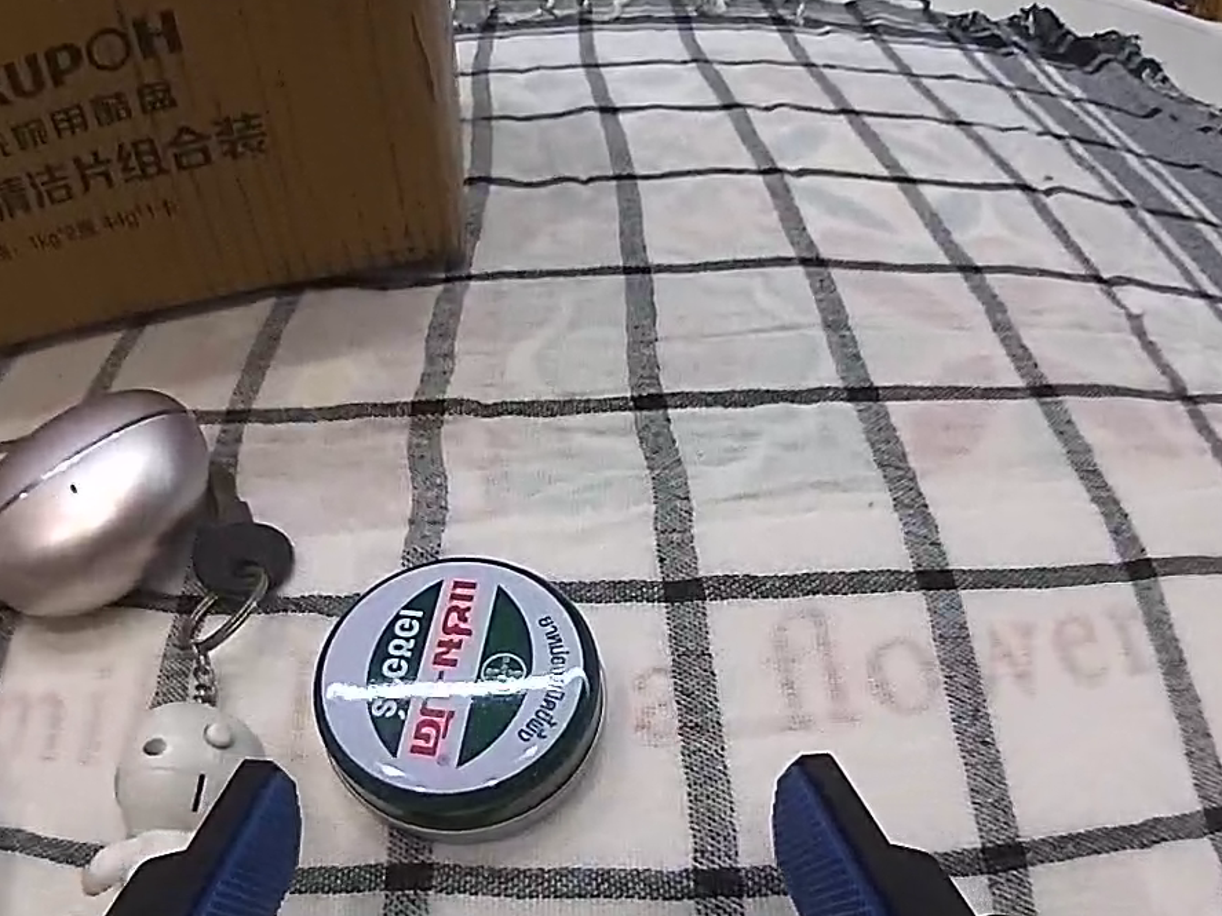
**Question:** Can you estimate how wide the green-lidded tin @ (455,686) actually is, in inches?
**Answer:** 1.9 in.

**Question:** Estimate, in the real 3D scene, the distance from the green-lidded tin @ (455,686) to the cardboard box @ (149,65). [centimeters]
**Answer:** 17.1 cm.

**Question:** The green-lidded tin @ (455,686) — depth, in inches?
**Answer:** 5.4 in.

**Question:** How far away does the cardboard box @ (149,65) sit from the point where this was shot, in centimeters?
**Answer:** 17.3 cm.

